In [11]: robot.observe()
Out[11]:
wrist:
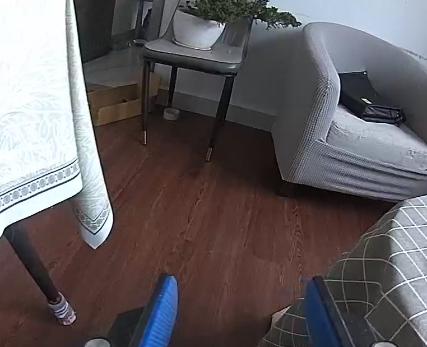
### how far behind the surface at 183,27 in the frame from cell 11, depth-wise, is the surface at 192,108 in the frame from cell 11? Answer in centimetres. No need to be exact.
Roughly 53 cm.

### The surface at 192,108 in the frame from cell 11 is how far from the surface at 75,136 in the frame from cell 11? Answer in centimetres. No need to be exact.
Roughly 146 cm.

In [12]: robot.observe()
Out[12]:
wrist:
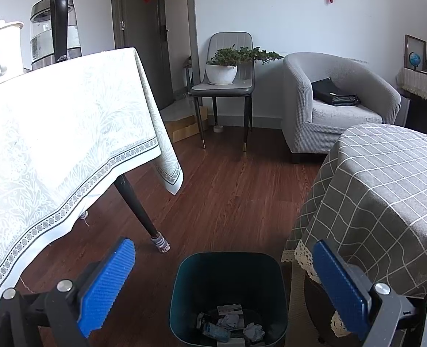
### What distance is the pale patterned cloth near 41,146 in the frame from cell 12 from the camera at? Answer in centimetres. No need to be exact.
Roughly 28 cm.

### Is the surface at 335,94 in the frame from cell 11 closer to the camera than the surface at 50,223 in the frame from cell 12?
No.

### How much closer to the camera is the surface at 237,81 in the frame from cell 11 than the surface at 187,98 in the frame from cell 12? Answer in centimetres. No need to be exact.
130 cm.

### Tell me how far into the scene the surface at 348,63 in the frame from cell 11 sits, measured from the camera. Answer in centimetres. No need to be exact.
Roughly 146 cm.

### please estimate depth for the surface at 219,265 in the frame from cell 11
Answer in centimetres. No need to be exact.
Roughly 98 cm.

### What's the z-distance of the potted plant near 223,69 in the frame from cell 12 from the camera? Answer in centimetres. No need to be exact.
Roughly 138 cm.

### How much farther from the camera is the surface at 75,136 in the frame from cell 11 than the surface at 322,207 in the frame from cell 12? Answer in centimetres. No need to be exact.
11 cm.

